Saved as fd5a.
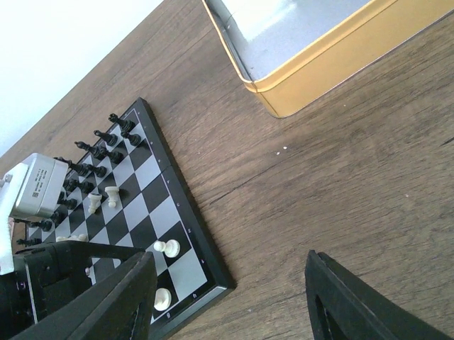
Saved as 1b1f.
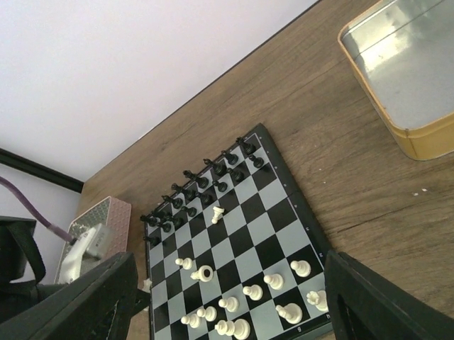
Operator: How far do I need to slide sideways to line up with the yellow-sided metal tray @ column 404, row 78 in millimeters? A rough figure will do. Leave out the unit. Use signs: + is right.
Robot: 205
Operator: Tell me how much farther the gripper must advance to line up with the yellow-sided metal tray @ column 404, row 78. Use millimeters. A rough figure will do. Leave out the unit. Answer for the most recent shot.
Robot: 267
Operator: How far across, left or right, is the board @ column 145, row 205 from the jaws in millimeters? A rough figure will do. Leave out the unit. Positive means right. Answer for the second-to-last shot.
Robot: -90
